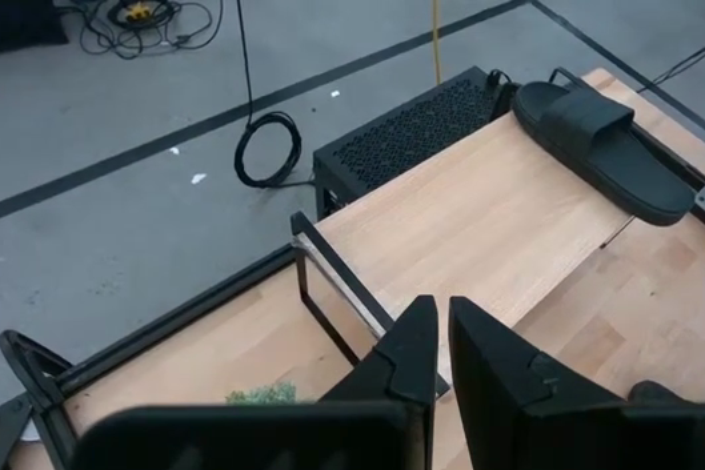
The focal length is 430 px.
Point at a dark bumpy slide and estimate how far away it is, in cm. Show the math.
Position in the image: (577, 121)
Edge pixels: (528, 84), (690, 208)
Apparent size = √((690 − 528)² + (208 − 84)²) = 204 px
Actual size ≈ 23.4 cm
Distance = focal length × actual size / apparent size = 430 × 23.4 / 204 = 49.3 cm
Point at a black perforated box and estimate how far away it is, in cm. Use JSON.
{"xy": [417, 131], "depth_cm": 110.9}
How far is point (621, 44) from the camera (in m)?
2.56
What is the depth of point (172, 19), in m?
2.12
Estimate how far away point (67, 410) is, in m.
0.44
